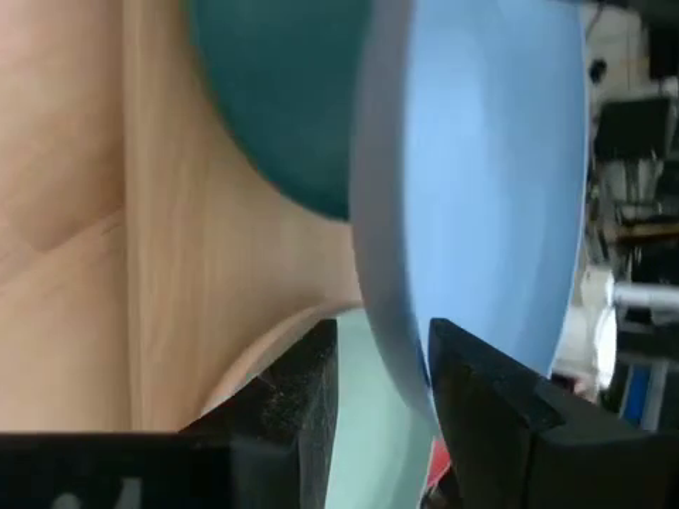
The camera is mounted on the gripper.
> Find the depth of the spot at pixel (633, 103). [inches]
That's 147.1 in.
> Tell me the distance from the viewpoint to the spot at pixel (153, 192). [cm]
18.7 cm, roughly.
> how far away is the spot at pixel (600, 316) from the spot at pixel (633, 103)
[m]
I'd say 2.354 m.
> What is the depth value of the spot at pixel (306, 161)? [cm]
It's roughly 18.6 cm from the lens.
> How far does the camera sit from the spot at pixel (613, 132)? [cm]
378.6 cm.
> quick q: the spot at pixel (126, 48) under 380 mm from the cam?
Yep
